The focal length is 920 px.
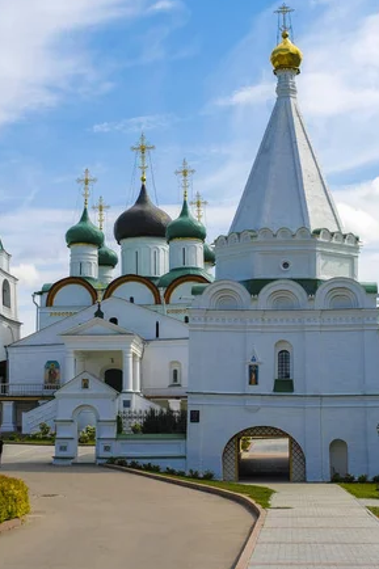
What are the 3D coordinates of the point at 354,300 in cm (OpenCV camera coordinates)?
(473, 47, 2644)

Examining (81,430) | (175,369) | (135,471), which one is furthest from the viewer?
(175,369)

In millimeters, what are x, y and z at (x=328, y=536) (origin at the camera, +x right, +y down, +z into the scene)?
(1953, 3546, 12863)

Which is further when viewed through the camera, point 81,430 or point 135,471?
point 81,430

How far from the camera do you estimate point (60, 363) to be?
1679 inches

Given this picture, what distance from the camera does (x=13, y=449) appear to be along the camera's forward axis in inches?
1286

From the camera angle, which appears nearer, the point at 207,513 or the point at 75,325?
the point at 207,513

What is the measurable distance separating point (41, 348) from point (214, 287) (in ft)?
60.9

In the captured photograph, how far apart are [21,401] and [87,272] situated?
9.43m

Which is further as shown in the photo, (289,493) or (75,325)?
(75,325)

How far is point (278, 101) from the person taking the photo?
98.6 feet

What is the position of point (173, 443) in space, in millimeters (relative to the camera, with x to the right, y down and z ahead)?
(-451, 4581, 26299)

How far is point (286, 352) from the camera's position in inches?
1043

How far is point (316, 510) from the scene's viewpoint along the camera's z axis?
16.7 meters

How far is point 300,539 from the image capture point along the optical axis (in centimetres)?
1256

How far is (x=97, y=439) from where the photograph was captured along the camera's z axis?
2707 cm

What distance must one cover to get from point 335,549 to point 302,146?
19.3m

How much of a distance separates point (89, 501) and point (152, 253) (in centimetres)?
3220

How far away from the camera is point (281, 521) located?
14806mm

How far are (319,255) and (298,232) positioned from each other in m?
0.96

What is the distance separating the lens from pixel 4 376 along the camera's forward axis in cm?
4508

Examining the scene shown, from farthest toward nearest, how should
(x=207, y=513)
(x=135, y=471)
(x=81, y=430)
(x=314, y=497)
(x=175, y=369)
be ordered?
(x=175, y=369), (x=81, y=430), (x=135, y=471), (x=314, y=497), (x=207, y=513)

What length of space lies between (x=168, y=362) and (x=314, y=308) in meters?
17.0
